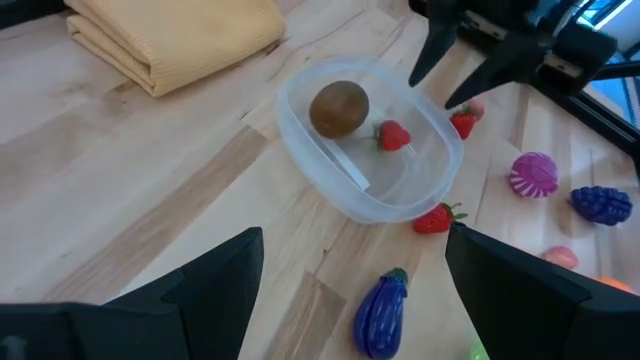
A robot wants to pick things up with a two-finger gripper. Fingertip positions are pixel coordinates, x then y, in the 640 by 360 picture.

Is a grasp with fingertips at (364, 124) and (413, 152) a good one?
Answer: No

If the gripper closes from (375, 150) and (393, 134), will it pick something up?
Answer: Yes

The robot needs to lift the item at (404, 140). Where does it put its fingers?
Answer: [[368, 125], [405, 159]]

